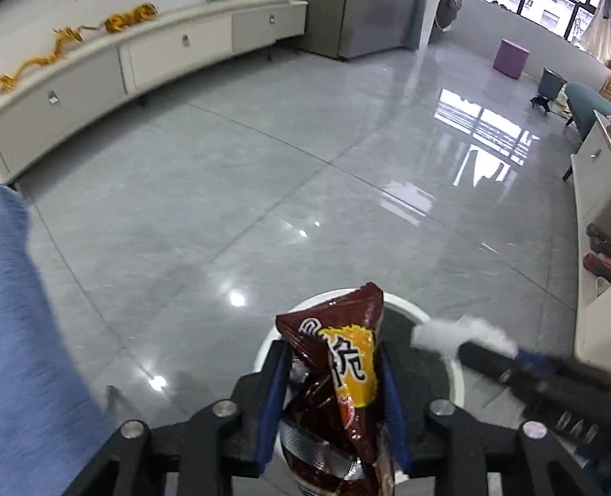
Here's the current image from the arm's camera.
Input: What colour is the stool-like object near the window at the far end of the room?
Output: Purple
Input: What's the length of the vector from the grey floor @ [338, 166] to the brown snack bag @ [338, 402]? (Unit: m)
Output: 0.986 m.
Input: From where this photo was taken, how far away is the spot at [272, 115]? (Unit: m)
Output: 1.226 m.
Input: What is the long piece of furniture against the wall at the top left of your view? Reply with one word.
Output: Cabinet
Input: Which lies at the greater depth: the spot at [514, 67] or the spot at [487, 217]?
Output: The spot at [514, 67].
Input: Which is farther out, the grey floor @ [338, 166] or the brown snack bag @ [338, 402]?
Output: The grey floor.
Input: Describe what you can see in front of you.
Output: My gripper is holding a crumpled, shiny brown wrapper with a yellow patch above a round container with a white rim. Around it is a glossy tiled floor reflecting the lights and windows, with a long low cabinet along the wall at the upper left. Other furniture stands on the right, and a blue surface shows at the left edge.
